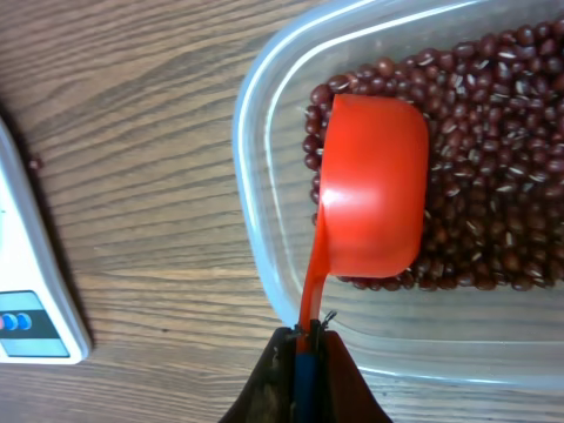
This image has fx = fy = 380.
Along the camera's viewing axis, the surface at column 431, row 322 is seven inches out.
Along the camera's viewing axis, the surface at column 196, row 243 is nine inches out.
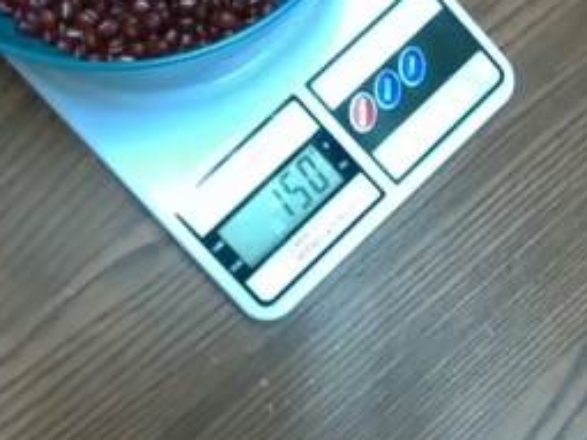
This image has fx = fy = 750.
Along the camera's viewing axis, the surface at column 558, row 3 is thirteen inches out.
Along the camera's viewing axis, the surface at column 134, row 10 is eleven inches out.
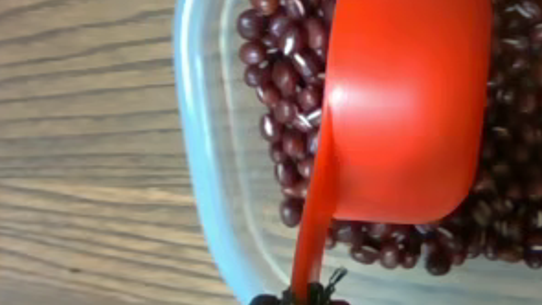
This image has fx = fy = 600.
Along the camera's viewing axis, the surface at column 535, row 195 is six inches out.
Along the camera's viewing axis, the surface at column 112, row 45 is nine inches out.
